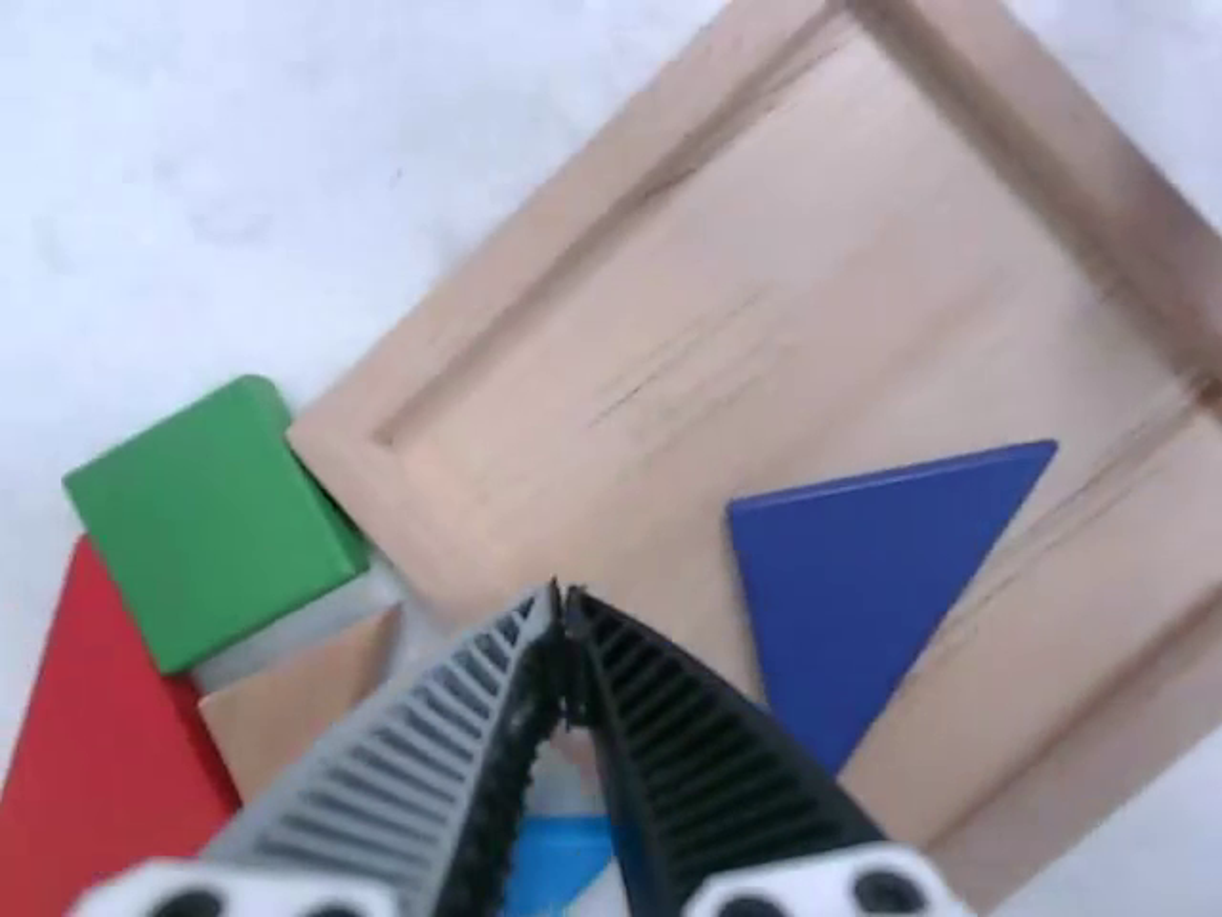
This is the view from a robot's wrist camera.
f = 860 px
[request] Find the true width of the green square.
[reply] About 3.5 centimeters.
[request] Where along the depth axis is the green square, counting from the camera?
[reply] About 13.0 centimeters.
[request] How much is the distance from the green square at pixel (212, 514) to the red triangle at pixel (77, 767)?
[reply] About 4.6 centimeters.
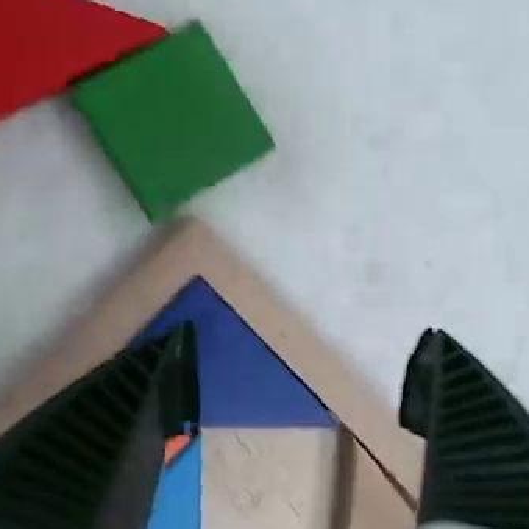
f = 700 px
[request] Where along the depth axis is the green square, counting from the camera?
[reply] About 16.6 centimeters.
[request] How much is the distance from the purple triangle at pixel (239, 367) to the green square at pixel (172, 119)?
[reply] About 6.2 centimeters.
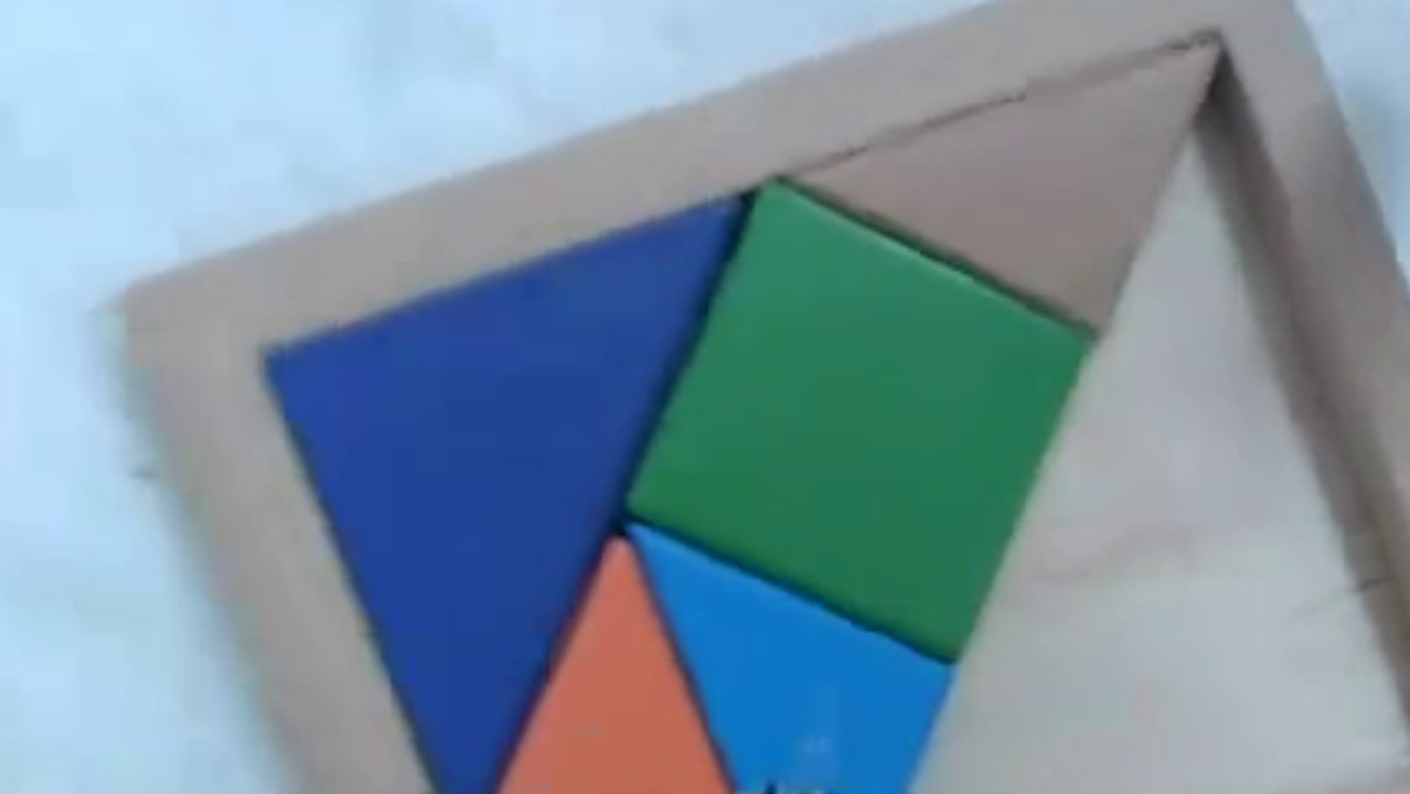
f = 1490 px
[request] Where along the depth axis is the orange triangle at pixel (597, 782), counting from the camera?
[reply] About 14.3 centimeters.
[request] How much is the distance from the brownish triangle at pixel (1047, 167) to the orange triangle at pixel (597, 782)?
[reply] About 7.7 centimeters.
